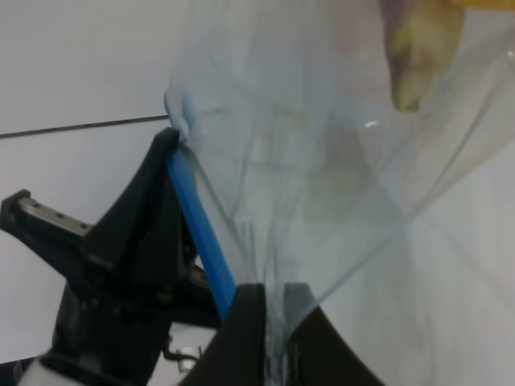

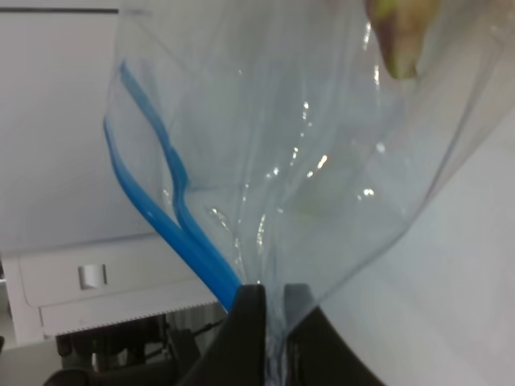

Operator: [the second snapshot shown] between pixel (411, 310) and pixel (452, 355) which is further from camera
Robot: Probably pixel (411, 310).
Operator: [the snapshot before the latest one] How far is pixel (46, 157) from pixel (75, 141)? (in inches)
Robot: ~1.7 in
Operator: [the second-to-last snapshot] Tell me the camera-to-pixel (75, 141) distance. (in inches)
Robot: I'd say 26.5 in.
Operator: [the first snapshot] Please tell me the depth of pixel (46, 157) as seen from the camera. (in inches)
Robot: Around 26.2 in.
